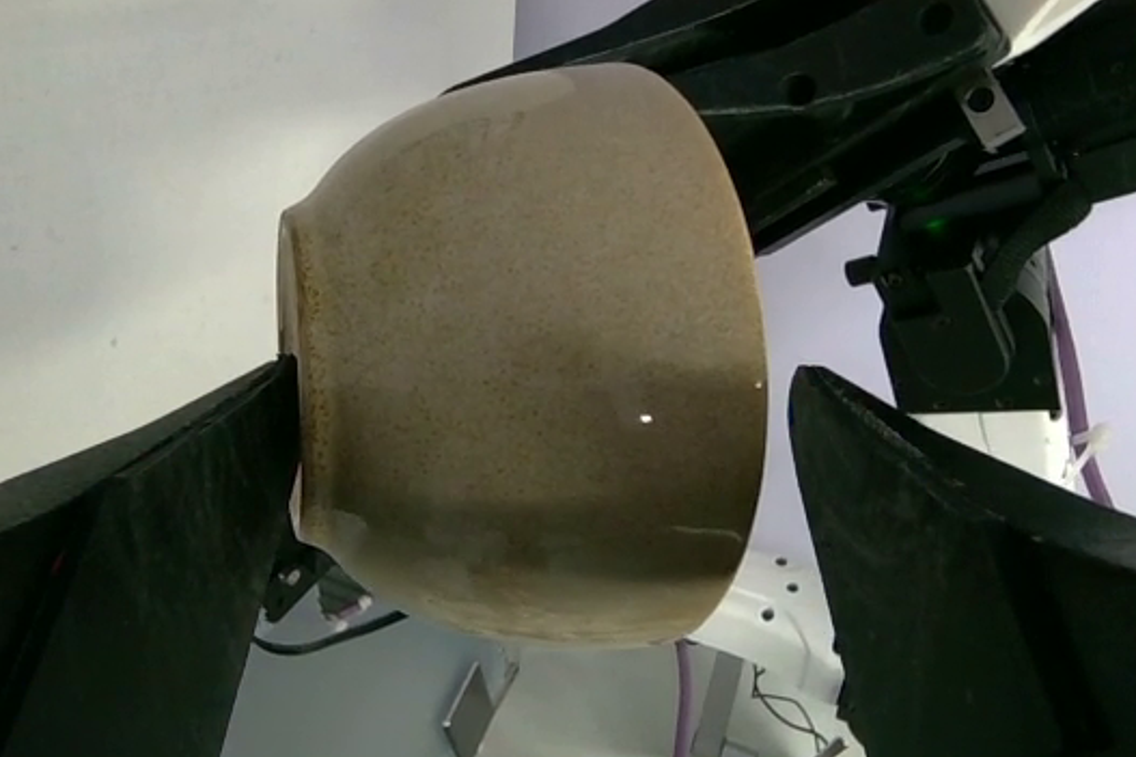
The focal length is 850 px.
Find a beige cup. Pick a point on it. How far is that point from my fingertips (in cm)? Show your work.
Where the fingertips would meet: pixel (545, 378), depth: about 14.9 cm
Beige cup: pixel (522, 326), depth: about 12.3 cm
Forward = object depth - fingertip depth = 12.3 - 14.9 = -2.6 cm
Right of the fingertips: about -0.2 cm
Down from the fingertips: about -1.1 cm
Distance = sqrt(forward^2 + right^2 + down^2) = sqrt((-2.6)^2 + (-0.2)^2 + (-1.1)^2) = 2.8 cm
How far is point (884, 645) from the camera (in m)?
0.103
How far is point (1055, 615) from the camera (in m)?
0.066
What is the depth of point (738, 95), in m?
0.190
